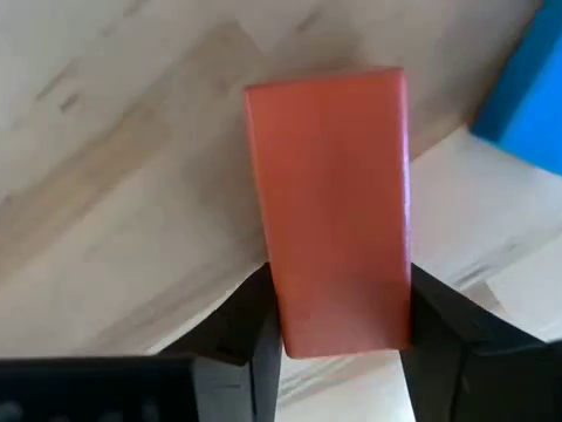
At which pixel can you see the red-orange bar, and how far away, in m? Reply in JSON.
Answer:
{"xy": [329, 205], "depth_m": 0.077}

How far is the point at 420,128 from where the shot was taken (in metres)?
0.094

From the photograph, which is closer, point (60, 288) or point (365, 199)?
point (365, 199)

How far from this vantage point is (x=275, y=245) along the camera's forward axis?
0.081m

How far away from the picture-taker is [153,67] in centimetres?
9.3

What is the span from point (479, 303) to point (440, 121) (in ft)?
0.185

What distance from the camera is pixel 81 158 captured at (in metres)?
0.102

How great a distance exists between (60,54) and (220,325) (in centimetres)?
7.5

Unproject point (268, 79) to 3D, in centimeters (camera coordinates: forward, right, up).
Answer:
(9.2, -0.3, 3.2)

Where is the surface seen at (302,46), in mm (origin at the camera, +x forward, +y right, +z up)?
(89, 5, 38)

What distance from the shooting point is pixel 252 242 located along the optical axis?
4.23 inches

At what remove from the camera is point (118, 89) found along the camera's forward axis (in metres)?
0.095

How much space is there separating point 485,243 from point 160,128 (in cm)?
9.3

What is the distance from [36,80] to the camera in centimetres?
9.5

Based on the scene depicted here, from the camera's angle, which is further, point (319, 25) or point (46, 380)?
point (319, 25)

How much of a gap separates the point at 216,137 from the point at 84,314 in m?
0.070

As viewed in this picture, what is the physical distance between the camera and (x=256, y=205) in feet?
0.340

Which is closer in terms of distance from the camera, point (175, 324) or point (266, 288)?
point (266, 288)
